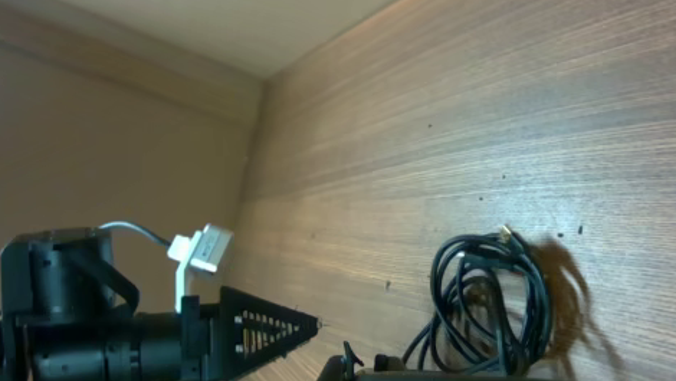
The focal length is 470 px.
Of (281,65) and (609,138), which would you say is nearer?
(609,138)

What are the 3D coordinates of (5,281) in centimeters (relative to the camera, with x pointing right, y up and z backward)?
(-23.0, -6.3, -33.4)

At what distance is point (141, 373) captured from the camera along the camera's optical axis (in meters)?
0.35

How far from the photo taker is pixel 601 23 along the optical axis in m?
0.36

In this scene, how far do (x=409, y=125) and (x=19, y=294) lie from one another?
1.337 feet

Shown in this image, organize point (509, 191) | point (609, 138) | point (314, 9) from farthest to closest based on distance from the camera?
point (314, 9)
point (509, 191)
point (609, 138)

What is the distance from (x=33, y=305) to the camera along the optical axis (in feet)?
1.10

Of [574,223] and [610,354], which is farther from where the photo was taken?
[574,223]

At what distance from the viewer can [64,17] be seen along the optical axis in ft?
2.92

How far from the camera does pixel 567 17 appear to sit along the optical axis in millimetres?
391

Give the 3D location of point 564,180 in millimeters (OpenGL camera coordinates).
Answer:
(179, 8, -357)

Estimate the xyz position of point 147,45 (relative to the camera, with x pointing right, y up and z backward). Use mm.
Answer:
(-375, 287, -957)

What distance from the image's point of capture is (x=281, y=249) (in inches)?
31.09

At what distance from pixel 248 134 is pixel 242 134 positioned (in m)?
0.01

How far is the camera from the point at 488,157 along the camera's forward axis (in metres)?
0.43

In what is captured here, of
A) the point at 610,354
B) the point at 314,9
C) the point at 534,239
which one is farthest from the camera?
the point at 314,9

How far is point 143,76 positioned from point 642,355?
3.098ft

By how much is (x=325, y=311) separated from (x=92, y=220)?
1.744ft

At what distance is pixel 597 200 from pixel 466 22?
0.27 metres

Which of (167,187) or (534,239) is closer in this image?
(534,239)

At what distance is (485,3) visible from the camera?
488mm

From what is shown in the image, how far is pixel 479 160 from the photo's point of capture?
0.44 m

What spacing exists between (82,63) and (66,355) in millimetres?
724
